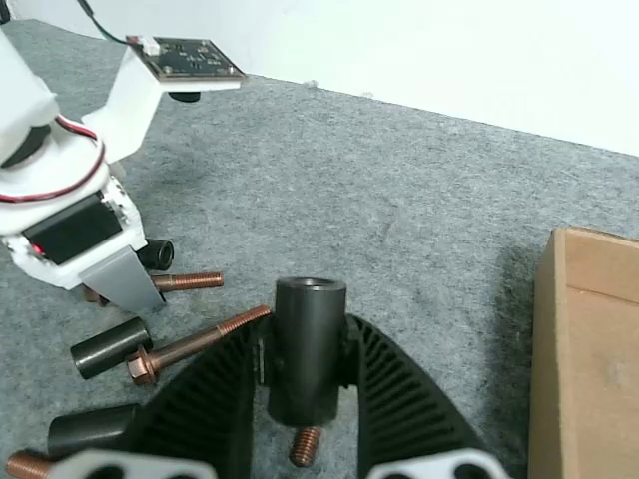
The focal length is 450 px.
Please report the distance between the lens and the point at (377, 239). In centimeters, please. 29.3 cm
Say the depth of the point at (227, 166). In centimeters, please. 35.0 cm
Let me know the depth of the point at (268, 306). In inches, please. 9.7 in
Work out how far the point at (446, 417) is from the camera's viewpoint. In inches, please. 3.4 in
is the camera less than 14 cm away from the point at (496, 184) No
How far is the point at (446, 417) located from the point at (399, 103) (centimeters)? 39.5 cm
